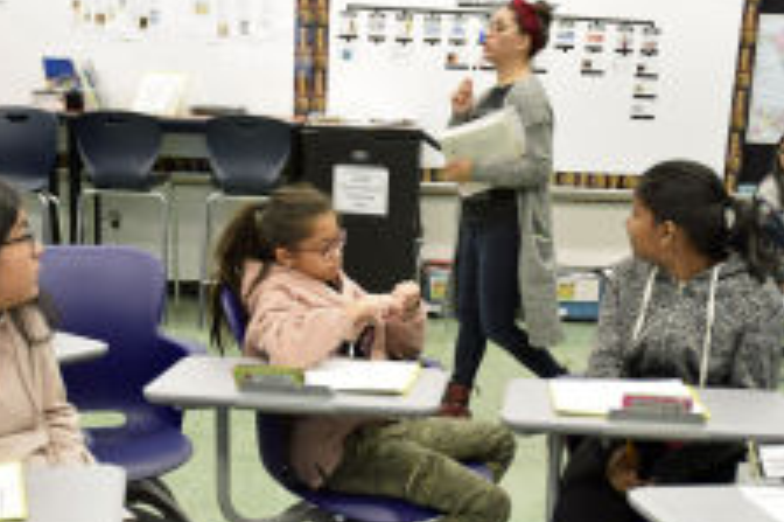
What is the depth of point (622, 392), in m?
2.21
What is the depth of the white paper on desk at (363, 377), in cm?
226.8
